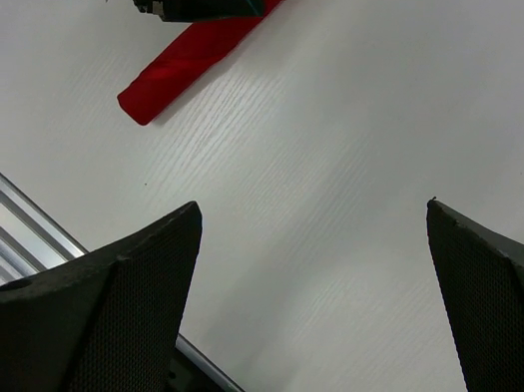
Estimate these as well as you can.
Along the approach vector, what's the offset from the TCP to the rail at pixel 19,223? approximately 12.2 centimeters
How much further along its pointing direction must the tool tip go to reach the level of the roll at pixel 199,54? approximately 21.4 centimeters
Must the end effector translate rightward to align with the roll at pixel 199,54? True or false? false
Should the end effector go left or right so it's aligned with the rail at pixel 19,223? left
